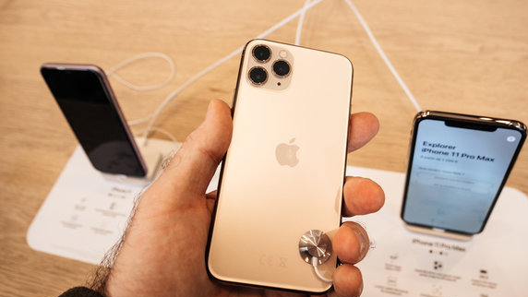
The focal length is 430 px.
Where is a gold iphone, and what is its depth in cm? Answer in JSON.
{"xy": [282, 169], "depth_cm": 28.1}
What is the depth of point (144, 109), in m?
0.388
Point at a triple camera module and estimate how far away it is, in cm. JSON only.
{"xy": [270, 67], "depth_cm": 29.8}
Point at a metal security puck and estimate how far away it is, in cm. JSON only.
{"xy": [315, 247], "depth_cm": 26.2}
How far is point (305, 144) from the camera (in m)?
0.286
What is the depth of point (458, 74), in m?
0.375
